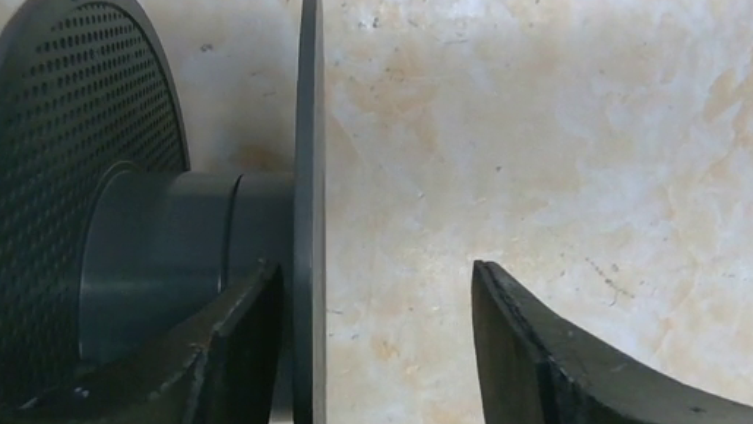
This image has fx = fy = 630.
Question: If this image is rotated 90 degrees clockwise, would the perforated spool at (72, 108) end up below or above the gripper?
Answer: Above.

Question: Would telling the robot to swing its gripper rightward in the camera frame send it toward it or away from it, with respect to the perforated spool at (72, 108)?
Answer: Away from it.

